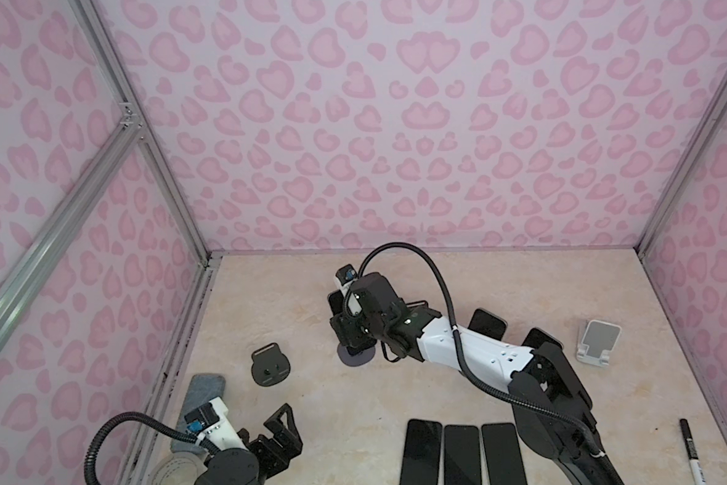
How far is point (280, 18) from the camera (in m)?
0.841
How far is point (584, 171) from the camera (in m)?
1.091
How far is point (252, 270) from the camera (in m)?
1.195
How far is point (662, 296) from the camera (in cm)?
119.3
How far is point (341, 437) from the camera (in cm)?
91.0
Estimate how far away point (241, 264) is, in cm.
120.7
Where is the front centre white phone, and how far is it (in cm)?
(507, 477), 84.8 cm
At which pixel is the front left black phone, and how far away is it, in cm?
(462, 442), 89.0 cm
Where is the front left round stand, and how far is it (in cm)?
(269, 367), 96.1 cm
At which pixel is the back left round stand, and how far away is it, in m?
(362, 357), 1.007 m
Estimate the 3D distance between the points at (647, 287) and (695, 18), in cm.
59.2
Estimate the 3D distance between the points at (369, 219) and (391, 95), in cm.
32.6
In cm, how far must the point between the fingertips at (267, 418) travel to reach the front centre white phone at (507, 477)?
44.7
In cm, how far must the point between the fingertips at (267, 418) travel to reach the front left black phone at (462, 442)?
37.6
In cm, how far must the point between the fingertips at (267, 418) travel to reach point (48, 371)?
35.9
